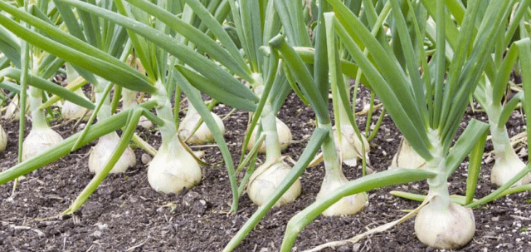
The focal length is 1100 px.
### Work out whether the spot at pixel [451, 97] or the spot at pixel [236, 138] is the more distant one.
The spot at pixel [236, 138] is farther.

### From where the camera sits, does the spot at pixel [396, 110] lie nearer than the onion at [172, 169]?
Yes.

### Estimate depth: the spot at pixel [75, 165].
6.0 feet.

